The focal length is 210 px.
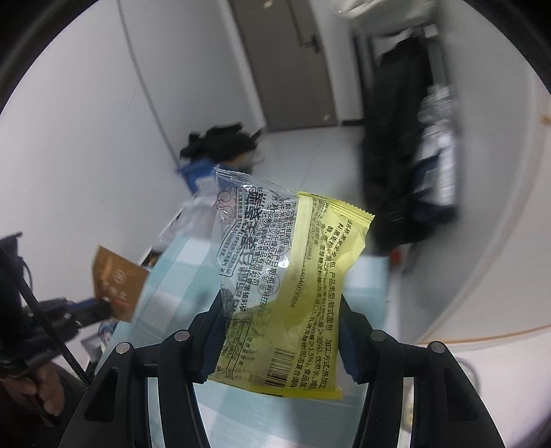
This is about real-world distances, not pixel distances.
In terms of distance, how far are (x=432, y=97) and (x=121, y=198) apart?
48.90 inches

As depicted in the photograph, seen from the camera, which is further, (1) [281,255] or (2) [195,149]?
(2) [195,149]

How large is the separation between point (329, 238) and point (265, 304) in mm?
40

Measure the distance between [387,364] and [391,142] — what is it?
346 mm

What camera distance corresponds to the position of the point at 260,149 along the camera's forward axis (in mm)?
1957

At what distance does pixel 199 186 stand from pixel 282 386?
4.647 feet

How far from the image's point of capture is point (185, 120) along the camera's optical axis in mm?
1212

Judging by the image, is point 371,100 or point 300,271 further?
point 371,100

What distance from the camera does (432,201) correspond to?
260 mm

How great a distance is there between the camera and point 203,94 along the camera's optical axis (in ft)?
4.353

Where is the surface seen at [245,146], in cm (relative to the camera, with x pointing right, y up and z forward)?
(-24.2, 62.9, 133.8)

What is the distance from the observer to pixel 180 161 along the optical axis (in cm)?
123.0

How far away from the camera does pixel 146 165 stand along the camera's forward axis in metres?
0.984

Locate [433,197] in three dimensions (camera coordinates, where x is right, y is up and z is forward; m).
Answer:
(0.227, 0.062, 0.252)

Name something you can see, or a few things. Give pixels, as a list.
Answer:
- yellow-and-clear bread wrapper [284, 276]

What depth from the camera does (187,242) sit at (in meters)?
0.432

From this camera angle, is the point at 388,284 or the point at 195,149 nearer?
the point at 388,284

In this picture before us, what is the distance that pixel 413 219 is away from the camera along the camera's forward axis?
335 mm
